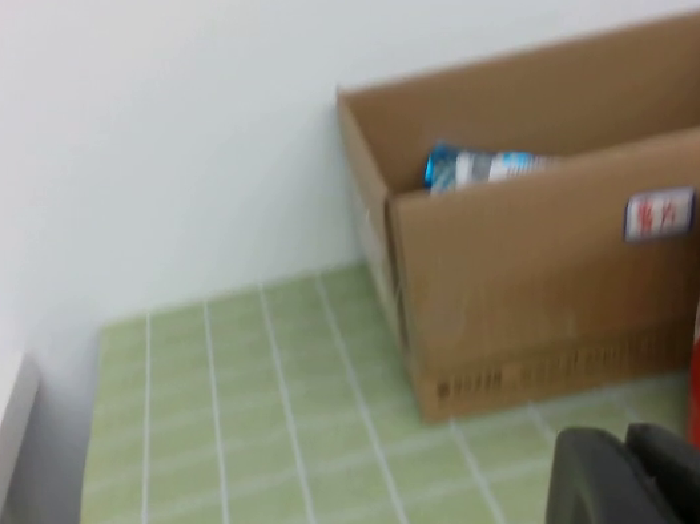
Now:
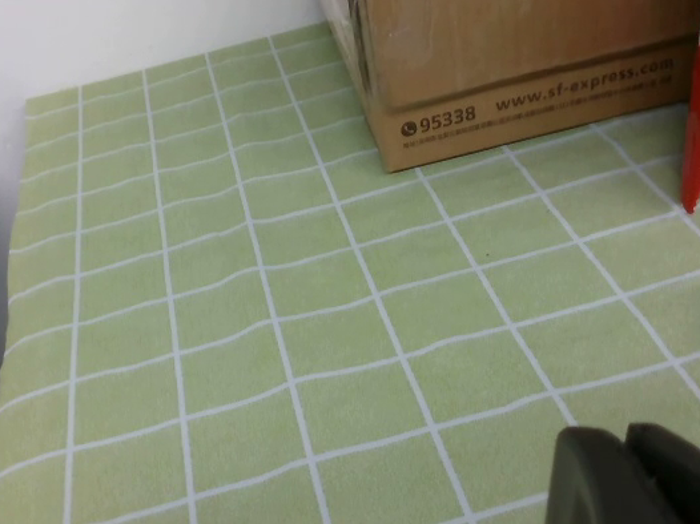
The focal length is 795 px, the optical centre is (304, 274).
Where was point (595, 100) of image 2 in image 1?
[609, 367]
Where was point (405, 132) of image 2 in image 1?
[440, 392]
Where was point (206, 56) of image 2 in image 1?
[261, 289]
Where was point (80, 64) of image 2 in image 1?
[149, 297]
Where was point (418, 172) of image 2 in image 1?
[452, 421]
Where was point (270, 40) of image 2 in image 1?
[319, 279]
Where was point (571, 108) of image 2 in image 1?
[587, 373]
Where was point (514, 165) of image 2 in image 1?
[539, 423]
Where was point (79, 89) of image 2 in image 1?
[147, 316]
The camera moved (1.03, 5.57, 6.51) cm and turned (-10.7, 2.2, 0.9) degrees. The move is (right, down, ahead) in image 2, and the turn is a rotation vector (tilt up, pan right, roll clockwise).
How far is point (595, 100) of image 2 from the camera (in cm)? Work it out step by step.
Match in image 1: (609, 367)
Lens distortion: small
With the camera's turn undone = (609, 367) rotated by (10.7, -2.2, -0.9) degrees = (574, 213)
Disparity in y = 213 - 100 = 113 px
Pixels from centre = 213 - 274 = -61 px
Depth = (focal length * move down - pixels from centre * move ahead) / disparity = (795 * 5.57 - (-61) * 6.51) / 113 = (4428.15 - (-397.11)) / 113 = 4825.26 / 113 = 42.7 cm
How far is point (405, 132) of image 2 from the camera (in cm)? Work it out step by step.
Match in image 1: (440, 392)
Lens distortion: small
With the camera's turn undone = (440, 392) rotated by (10.7, -2.2, -0.9) degrees = (408, 241)
Disparity in y = 241 - 132 = 109 px
Pixels from centre = 241 - 274 = -33 px
Depth = (focal length * move down - pixels from centre * move ahead) / disparity = (795 * 5.57 - (-33) * 6.51) / 109 = (4428.15 - (-214.83)) / 109 = 4642.98 / 109 = 42.6 cm
